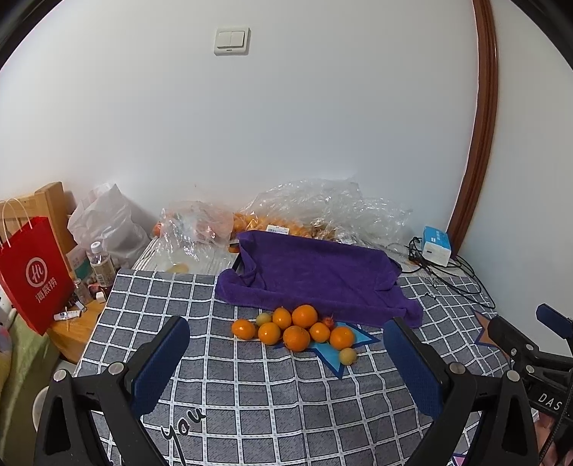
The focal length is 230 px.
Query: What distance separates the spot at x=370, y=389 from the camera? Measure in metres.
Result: 0.257 m
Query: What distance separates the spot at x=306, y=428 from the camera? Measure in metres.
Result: 0.206 m
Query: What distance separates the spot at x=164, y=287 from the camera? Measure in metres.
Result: 0.384 m
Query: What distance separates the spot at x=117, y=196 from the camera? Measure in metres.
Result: 0.493 m
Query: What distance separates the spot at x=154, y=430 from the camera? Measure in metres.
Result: 0.168 m
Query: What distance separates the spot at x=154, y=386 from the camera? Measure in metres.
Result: 0.062 m
